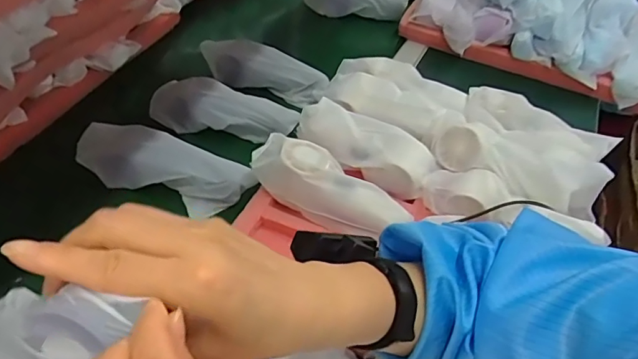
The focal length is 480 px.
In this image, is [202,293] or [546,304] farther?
[546,304]

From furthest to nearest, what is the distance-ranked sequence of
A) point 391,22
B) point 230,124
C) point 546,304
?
point 391,22 → point 230,124 → point 546,304

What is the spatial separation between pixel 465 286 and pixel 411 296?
6.3 centimetres

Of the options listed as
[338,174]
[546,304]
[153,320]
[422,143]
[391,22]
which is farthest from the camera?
[391,22]

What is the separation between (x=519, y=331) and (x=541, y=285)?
0.131ft

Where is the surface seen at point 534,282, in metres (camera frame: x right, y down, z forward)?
(0.150, 0.072, 0.336)

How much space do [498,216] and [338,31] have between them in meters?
0.65

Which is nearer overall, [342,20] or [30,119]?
[30,119]

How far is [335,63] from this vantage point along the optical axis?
1150mm

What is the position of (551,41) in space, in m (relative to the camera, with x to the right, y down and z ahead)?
(0.391, -0.232, 0.809)

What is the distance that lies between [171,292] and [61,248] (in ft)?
0.17

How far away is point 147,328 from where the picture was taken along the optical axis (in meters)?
0.20

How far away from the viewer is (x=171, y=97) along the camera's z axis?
604mm

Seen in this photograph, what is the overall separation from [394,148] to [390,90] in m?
0.10

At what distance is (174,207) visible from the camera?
0.56 m

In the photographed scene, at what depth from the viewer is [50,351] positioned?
0.21m

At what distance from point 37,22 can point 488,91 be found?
556mm

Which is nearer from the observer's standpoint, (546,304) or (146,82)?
(546,304)

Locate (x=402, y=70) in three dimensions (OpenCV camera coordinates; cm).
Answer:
(11.4, -14.9, 66.1)

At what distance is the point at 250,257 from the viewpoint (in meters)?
0.26

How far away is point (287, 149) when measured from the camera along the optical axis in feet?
1.67

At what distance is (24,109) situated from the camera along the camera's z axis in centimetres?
60.5

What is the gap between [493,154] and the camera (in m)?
0.55
